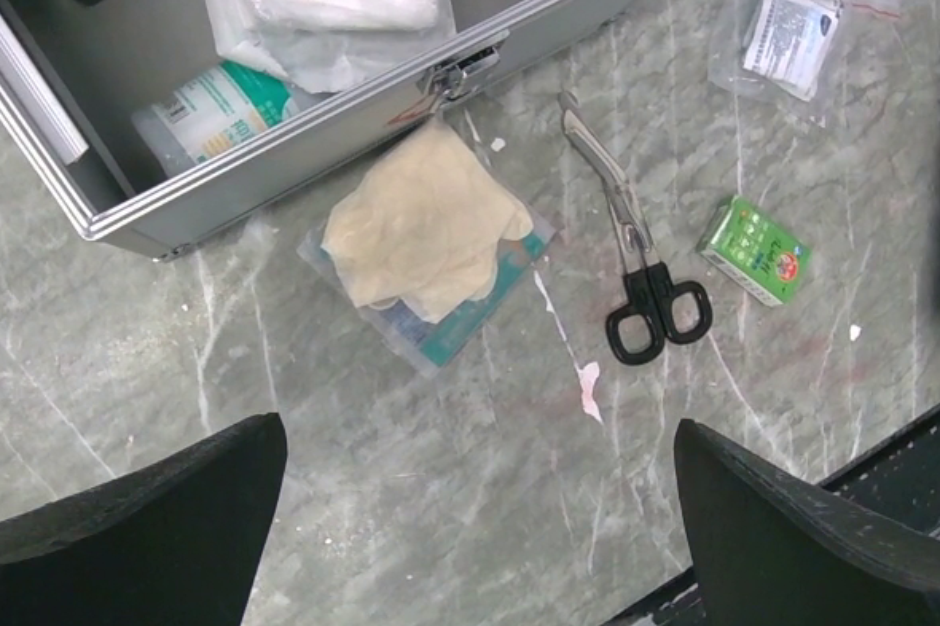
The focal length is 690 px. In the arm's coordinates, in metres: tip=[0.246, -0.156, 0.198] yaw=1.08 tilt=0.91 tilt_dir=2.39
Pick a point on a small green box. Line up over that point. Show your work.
Small green box: at (757, 254)
Spot straight below the gripper: (369, 384)
Error right in the picture ~ 0.200 m
Error up in the picture ~ 0.069 m
Picture right, in the arm's axes = (cos(yaw), sin(yaw)) = (cos(1.08), sin(1.08)) = (0.471, 0.882)
Picture up, in the arm's axes = (-sin(yaw), cos(yaw)) = (-0.882, 0.471)
Move = error right * picture right + error up * picture up = 0.200 * (0.471, 0.882) + 0.069 * (-0.882, 0.471) = (0.033, 0.209) m
Target = tip + move = (0.246, -0.156) + (0.033, 0.209) = (0.279, 0.053) m
Length of the move = sqrt(0.033**2 + 0.209**2) = 0.212 m
Already lined up (within 0.02 m)? 0.212 >= 0.02, so no
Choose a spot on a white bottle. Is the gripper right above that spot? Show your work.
White bottle: at (231, 102)
Spot straight below the gripper: (369, 384)
Error right in the picture ~ -0.059 m
Error up in the picture ~ 0.110 m
Picture right, in the arm's axes = (cos(yaw), sin(yaw)) = (cos(1.08), sin(1.08)) = (0.471, 0.882)
Picture up, in the arm's axes = (-sin(yaw), cos(yaw)) = (-0.882, 0.471)
Move = error right * picture right + error up * picture up = -0.059 * (0.471, 0.882) + 0.110 * (-0.882, 0.471) = (-0.125, 0.000) m
Target = tip + move = (0.246, -0.156) + (-0.125, 0.000) = (0.121, -0.156) m
Length of the move = sqrt((-0.125)**2 + 0.000**2) = 0.125 m
Lined up (within 0.02 m)? 0.125 >= 0.02, so no
